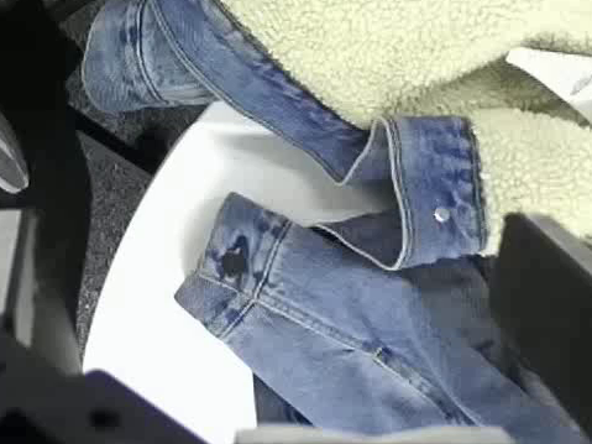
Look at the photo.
(1) How far back from the lens is the point at (419,3)? Give it in centimetres. Just the number.
Solution: 50.6
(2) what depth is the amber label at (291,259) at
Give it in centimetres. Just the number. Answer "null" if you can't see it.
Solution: null
(3) How far away from the viewer does the point at (540,6) sit? Give it in centimetres. Just the number.
Solution: 50.0
